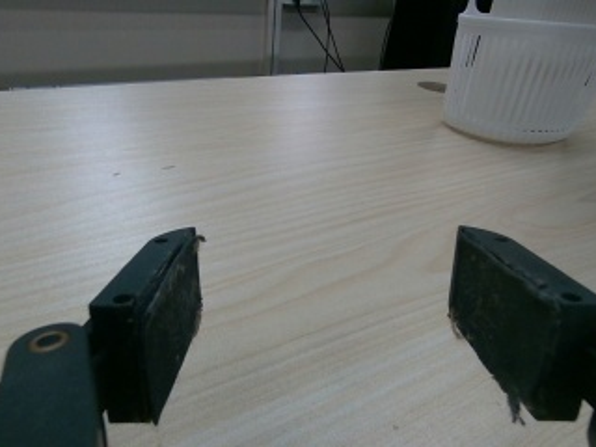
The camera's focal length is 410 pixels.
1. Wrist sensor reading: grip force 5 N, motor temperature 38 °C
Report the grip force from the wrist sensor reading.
5 N
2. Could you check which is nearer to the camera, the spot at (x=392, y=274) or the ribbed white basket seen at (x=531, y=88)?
the spot at (x=392, y=274)
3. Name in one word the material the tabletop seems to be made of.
Wood
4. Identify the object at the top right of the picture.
It is a white slotted basket.
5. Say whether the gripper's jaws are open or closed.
Open, with nothing between them
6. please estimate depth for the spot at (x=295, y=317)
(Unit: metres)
around 0.173 m
